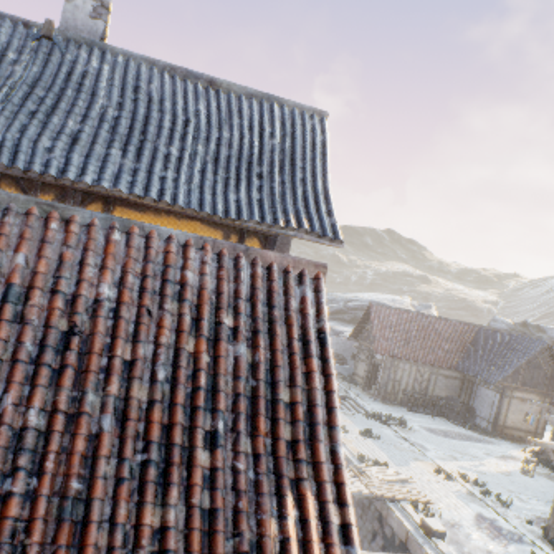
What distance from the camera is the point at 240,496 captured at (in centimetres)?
467

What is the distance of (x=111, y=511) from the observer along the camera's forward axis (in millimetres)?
4177

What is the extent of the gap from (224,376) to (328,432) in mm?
1249

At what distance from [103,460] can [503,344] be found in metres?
33.2

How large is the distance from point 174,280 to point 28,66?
259 inches

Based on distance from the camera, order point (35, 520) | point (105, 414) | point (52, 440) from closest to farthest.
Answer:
point (35, 520) → point (52, 440) → point (105, 414)

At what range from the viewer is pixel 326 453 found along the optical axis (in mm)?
5382

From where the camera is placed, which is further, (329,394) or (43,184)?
(43,184)

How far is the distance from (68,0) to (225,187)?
16.8 ft

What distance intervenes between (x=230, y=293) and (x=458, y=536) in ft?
42.9

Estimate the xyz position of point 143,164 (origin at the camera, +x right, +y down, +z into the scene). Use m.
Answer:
(-2.42, -1.98, 9.38)

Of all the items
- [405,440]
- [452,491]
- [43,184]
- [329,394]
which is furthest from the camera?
[405,440]

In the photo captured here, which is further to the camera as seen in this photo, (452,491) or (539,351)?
(539,351)

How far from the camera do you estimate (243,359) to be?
5.58m

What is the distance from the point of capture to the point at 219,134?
1078cm

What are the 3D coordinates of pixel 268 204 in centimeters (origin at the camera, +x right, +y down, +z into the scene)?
(-21, -135, 1020)

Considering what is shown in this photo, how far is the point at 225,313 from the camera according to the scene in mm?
5842

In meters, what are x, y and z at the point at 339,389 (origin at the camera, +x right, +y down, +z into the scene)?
(3.99, 7.50, 35.06)

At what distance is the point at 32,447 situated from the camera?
4225mm

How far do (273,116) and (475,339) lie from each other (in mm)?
29378

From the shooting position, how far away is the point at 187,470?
467 cm

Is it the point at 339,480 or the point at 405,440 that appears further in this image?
the point at 405,440

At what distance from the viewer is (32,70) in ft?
31.8
